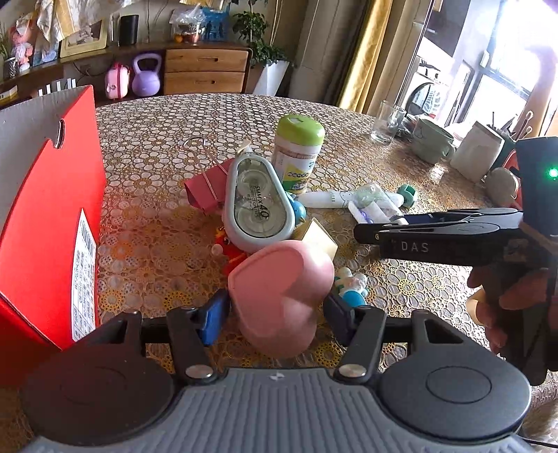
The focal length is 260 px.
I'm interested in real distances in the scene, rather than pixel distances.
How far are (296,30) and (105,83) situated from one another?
138.1cm

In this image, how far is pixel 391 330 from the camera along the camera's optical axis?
8.8 centimetres

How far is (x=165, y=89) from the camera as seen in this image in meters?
1.333

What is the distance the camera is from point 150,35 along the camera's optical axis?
114.3 cm

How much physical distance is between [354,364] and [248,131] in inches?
13.77

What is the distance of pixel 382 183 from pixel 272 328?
282mm

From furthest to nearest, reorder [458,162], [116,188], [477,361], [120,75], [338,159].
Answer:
[120,75] > [458,162] > [338,159] > [116,188] > [477,361]

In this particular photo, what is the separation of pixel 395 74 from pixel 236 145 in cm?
155.8

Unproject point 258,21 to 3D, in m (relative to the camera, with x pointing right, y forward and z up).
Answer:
(-0.126, 1.284, 1.370)

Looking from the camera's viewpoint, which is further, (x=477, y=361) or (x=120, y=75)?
(x=120, y=75)

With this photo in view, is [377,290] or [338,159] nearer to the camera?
[377,290]

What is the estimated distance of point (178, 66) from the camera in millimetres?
1276

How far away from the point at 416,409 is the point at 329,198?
0.225 metres

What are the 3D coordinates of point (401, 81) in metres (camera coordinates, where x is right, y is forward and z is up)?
(0.774, 1.303, 0.947)

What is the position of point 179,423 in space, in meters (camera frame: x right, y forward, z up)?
(-0.020, 0.041, -0.040)

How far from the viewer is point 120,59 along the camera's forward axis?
1092mm

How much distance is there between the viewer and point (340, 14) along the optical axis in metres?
1.158

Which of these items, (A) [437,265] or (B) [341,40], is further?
(B) [341,40]

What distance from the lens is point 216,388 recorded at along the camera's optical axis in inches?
2.13

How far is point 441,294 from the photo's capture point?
209 mm

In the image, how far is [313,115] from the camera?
0.461 metres

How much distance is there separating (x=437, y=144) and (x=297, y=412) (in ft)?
1.688

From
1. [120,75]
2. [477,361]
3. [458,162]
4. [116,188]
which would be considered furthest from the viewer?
[120,75]
